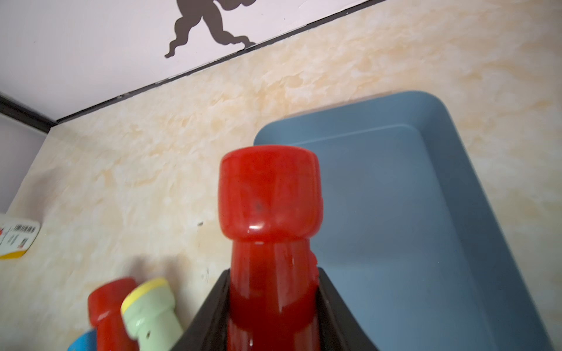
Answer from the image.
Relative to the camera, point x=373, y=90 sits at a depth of twenty-five centimetres.
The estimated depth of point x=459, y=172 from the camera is seventeen centimetres.
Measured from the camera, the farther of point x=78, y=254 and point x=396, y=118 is point x=78, y=254.
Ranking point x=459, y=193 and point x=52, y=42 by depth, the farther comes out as point x=52, y=42.
